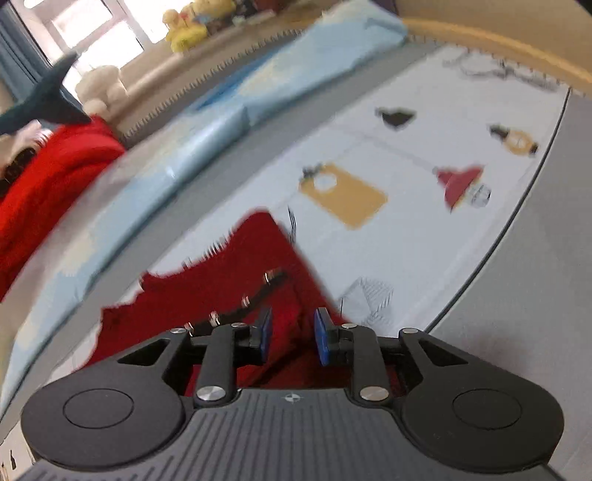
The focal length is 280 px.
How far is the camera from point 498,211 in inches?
9.14

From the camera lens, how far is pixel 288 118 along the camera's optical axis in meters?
0.471

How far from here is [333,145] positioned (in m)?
0.381

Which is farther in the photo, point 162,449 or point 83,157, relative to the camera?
point 83,157

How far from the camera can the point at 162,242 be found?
1.359 feet

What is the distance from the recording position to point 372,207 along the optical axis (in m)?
0.298

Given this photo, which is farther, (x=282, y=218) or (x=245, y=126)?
(x=245, y=126)

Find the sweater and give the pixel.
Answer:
[229,281]

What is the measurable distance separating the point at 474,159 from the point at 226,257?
1.055 ft

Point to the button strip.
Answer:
(254,299)

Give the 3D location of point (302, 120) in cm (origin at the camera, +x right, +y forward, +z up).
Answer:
(1.4, 45.3, 22.8)

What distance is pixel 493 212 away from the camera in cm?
23.4

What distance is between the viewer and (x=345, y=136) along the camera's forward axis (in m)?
0.385

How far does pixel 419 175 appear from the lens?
297 millimetres

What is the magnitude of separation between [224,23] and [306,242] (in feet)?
3.809

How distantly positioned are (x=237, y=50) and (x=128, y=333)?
1114 mm

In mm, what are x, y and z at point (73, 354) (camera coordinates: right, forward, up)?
(-412, 365, -197)

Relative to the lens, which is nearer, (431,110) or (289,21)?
(431,110)

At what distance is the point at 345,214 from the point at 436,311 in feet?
0.486
